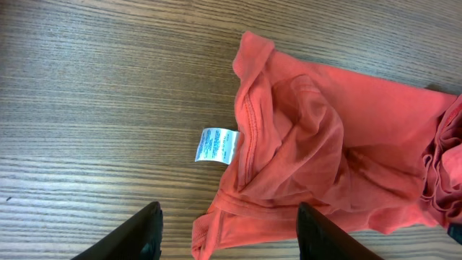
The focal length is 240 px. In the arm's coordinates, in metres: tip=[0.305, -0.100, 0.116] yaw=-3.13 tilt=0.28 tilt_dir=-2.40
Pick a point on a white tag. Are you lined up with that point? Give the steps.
White tag: at (219, 139)
Spot straight below the gripper: (200, 130)
Offset right in the picture ≈ 0.017 m
Offset up in the picture ≈ -0.008 m
Picture right, in the arm's axes = (cos(yaw), sin(yaw)) = (cos(-3.13), sin(-3.13)) = (-1.000, -0.012)
Picture up, in the arm's axes = (-sin(yaw), cos(yaw)) = (0.012, -1.000)
Move = offset right · picture right + offset up · picture up = 0.017 · (-1.000, -0.012) + (-0.008) · (0.012, -1.000) = (-0.017, 0.008) m
New position = tip + move = (0.305, -0.100) + (-0.017, 0.008) = (0.288, -0.092) m
Distance to move = √((-0.017)² + 0.008²) = 0.019 m
Lined up (within 0.02 m)? 0.019 < 0.02, so yes
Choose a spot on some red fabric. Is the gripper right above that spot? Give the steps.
Red fabric: at (341, 150)
Spot straight below the gripper: (200, 130)
Offset right in the picture ≈ 0.133 m
Offset up in the picture ≈ -0.020 m
Picture right, in the arm's axes = (cos(yaw), sin(yaw)) = (cos(-3.13), sin(-3.13)) = (-1.000, -0.012)
Picture up, in the arm's axes = (-sin(yaw), cos(yaw)) = (0.012, -1.000)
Move = offset right · picture right + offset up · picture up = 0.133 · (-1.000, -0.012) + (-0.020) · (0.012, -1.000) = (-0.133, 0.018) m
New position = tip + move = (0.305, -0.100) + (-0.133, 0.018) = (0.172, -0.082) m
Distance to move = √((-0.133)² + 0.018²) = 0.134 m
Lined up (within 0.02 m)? 0.134 ≥ 0.02, so no
